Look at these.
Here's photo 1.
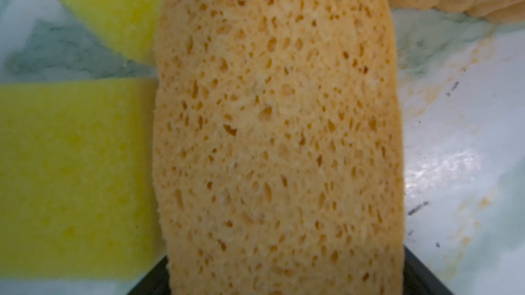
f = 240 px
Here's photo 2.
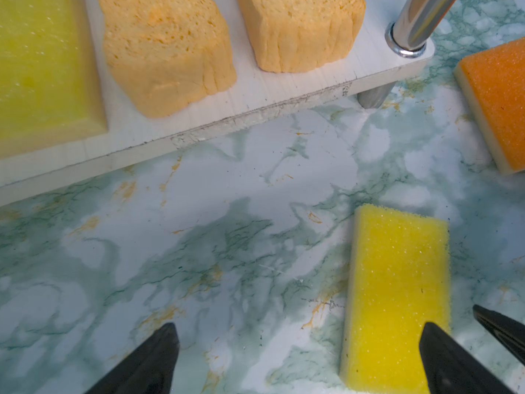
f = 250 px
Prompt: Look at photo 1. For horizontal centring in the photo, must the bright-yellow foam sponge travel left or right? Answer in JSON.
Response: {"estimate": "right"}

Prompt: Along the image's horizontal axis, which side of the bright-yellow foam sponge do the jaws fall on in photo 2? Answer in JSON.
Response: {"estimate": "left"}

